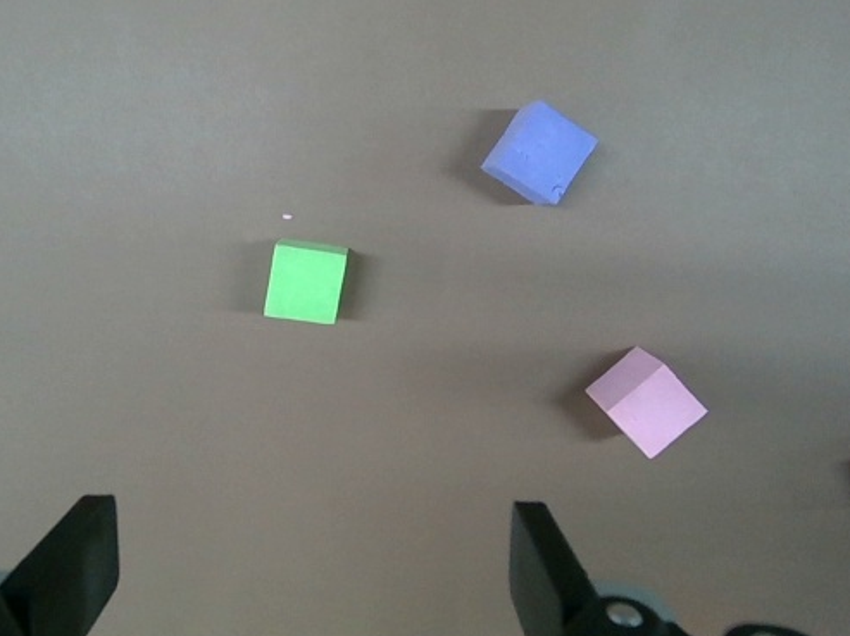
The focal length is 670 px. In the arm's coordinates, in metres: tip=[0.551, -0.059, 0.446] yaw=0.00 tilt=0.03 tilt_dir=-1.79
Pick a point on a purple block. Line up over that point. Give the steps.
Purple block: at (545, 147)
Where the gripper would land: (349, 293)
Gap right in the image ≈ 0.159 m
Gap up in the image ≈ 0.122 m
Image right, in the arm's axes = (cos(yaw), sin(yaw)) = (cos(0.00), sin(0.00)) = (1.000, 0.000)
Image up, in the arm's axes = (-sin(yaw), cos(yaw)) = (0.000, 1.000)
Move = gap right × image right + gap up × image up = 0.159 × (1.000, 0.000) + 0.122 × (0.000, 1.000) = (0.159, 0.122) m
Goal = tip + move = (0.551, -0.059) + (0.159, 0.122) = (0.710, 0.063) m
Distance to move = √(0.159² + 0.122²) = 0.200 m
Already lined up (within 0.02 m)? 0.200 ≥ 0.02, so no
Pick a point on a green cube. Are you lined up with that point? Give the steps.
Green cube: at (307, 271)
Where the gripper would land: (349, 293)
Gap right in the image ≈ -0.032 m
Gap up in the image ≈ 0.027 m
Image right, in the arm's axes = (cos(yaw), sin(yaw)) = (cos(0.00), sin(0.00)) = (1.000, 0.000)
Image up, in the arm's axes = (-sin(yaw), cos(yaw)) = (0.000, 1.000)
Move = gap right × image right + gap up × image up = -0.032 × (1.000, 0.000) + 0.027 × (0.000, 1.000) = (-0.032, 0.027) m
Goal = tip + move = (0.551, -0.059) + (-0.032, 0.027) = (0.519, -0.032) m
Distance to move = √((-0.032)² + 0.027²) = 0.042 m
Lined up (within 0.02 m)? 0.042 ≥ 0.02, so no
